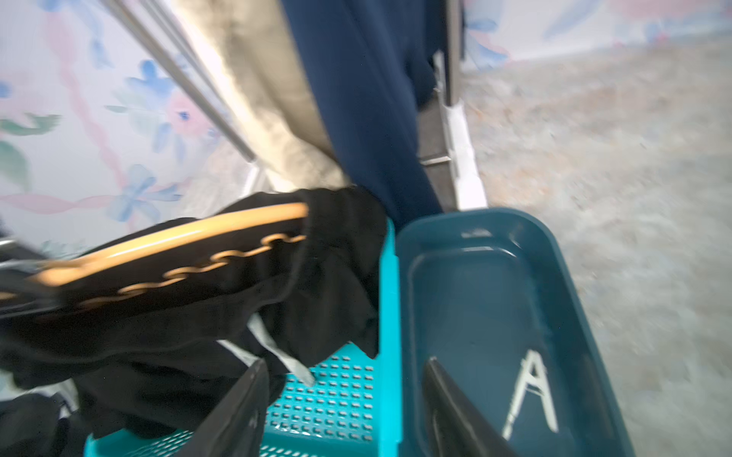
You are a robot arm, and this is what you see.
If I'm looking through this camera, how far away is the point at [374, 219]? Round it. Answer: The camera is 25 cm from the point at [374, 219].
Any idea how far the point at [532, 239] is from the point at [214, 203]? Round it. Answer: 62 cm or so.
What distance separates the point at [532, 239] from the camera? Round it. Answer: 27 cm or so.
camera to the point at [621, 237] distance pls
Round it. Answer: Close to 28 cm.
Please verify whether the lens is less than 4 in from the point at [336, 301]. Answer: no
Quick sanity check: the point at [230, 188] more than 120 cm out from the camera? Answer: no
